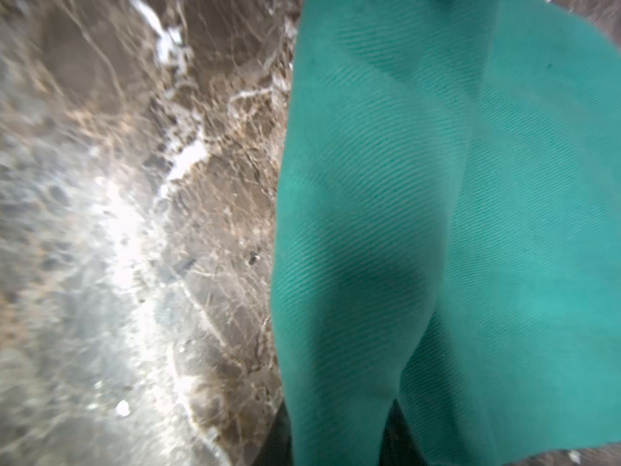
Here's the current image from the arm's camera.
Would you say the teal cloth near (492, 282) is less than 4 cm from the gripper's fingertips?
no
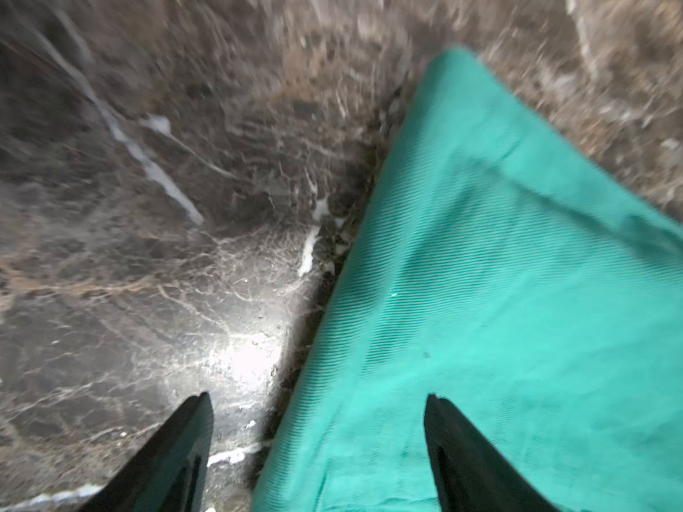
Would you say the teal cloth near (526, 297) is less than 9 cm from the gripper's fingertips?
no
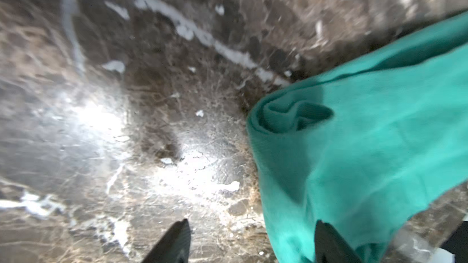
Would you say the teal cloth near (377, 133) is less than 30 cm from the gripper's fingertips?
yes
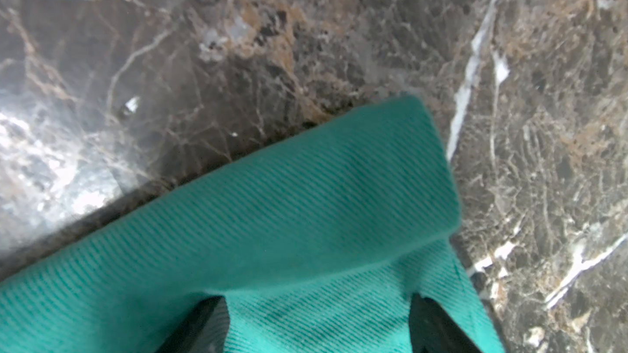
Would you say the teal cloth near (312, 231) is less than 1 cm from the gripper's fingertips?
no
